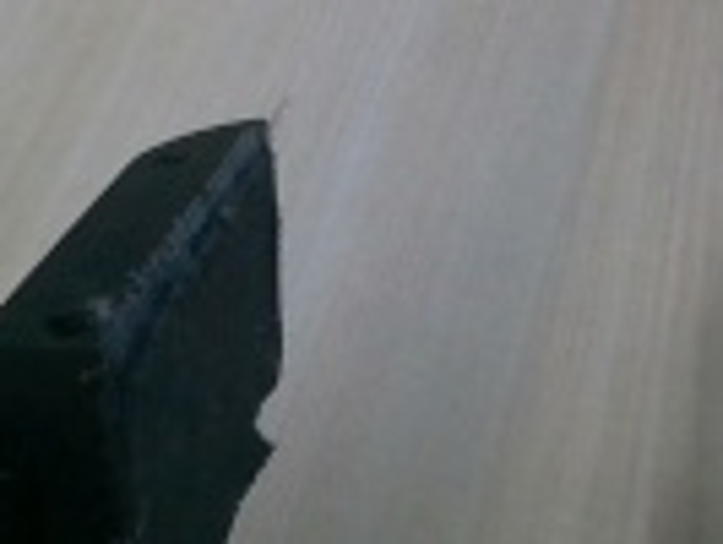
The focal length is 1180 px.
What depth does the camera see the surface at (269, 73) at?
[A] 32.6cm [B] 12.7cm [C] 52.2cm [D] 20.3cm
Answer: D
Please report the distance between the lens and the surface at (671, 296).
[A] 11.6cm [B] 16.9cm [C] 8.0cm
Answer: B
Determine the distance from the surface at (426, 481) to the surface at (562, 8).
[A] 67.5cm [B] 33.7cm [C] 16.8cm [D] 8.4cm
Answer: D
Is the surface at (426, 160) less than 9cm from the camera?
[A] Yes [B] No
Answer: B
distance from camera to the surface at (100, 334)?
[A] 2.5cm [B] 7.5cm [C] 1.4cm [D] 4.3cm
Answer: B
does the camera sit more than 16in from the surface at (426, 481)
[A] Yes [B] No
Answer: B
